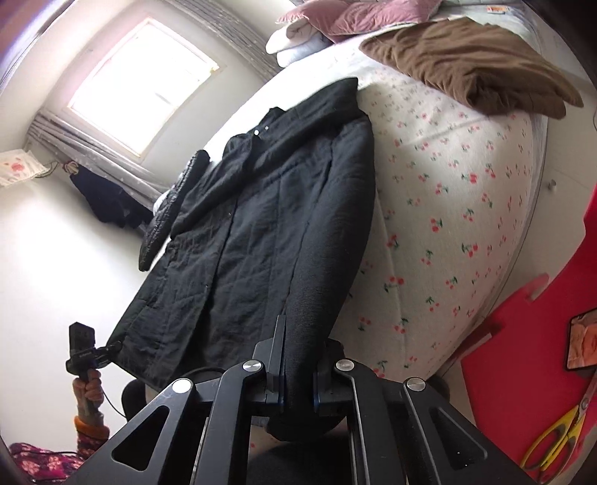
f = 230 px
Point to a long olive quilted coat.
not in the image
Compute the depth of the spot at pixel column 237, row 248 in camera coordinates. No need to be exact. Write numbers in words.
thirty-five centimetres
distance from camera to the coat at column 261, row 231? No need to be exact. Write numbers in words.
thirty-three centimetres
